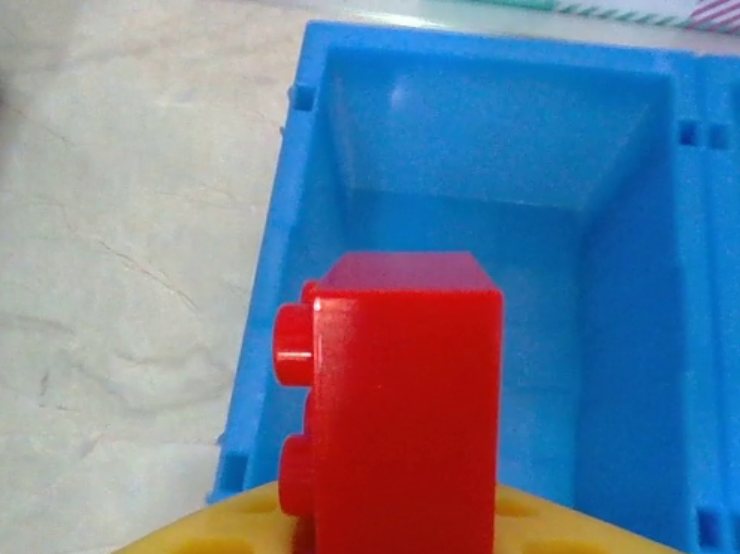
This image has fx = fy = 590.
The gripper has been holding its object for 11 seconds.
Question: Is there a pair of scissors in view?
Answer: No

Question: Give me the depth of the spot at pixel (50, 311).
Answer: 31.6 centimeters.

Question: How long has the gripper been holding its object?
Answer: 11 seconds

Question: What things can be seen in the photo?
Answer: Toy brick, blue bins, yellow gripper fingers, pale surface

Question: Depth reading at the bin @ (248, 380)?
Answer: 18.6 centimeters.

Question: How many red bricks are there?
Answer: One

Question: Which object lies further away from the lens, the spot at pixel (163, 88) or the spot at pixel (685, 299)?
Answer: The spot at pixel (163, 88).

Question: Report the depth value at the red brick @ (399, 439).
Answer: 5.3 centimeters.

